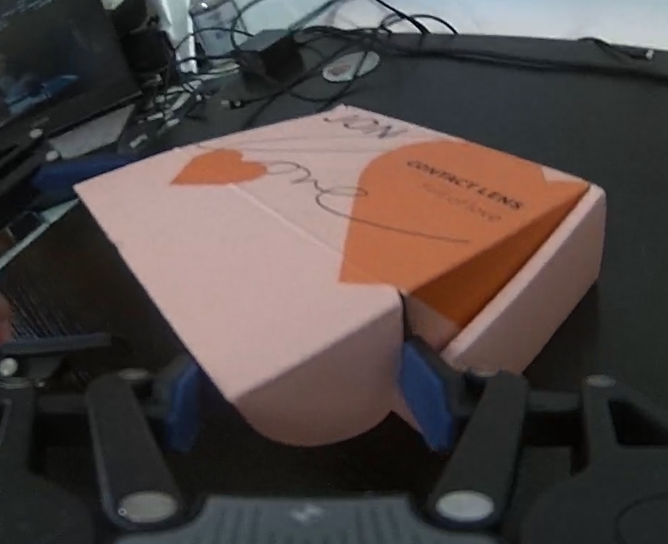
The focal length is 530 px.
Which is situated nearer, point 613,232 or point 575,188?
point 575,188

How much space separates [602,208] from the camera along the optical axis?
0.19 metres

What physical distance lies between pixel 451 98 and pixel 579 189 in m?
0.25

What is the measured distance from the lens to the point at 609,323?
221 millimetres

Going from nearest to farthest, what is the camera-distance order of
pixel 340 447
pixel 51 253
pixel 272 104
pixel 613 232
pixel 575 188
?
pixel 575 188
pixel 340 447
pixel 613 232
pixel 51 253
pixel 272 104

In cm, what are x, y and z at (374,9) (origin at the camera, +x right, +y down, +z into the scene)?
(5.0, -30.0, 56.3)

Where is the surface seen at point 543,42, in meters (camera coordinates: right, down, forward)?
(0.192, -0.201, 0.425)

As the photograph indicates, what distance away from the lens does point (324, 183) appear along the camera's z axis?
198 mm

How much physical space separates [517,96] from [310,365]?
332 mm

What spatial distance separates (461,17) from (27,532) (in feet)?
1.85

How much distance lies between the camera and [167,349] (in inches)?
12.02

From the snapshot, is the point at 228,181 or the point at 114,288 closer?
the point at 228,181

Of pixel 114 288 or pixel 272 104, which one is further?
pixel 272 104

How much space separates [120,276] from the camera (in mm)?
376

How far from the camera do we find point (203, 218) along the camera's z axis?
7.05 inches

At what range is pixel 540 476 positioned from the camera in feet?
0.59

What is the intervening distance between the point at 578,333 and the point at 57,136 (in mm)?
769

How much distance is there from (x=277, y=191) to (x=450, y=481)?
14.5 cm

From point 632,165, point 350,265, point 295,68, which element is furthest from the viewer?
point 295,68

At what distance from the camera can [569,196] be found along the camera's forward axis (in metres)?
0.18

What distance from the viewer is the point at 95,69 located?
0.68 m

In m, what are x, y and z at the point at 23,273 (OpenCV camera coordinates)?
(-0.280, 0.007, 0.428)

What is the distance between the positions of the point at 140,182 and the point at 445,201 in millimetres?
128
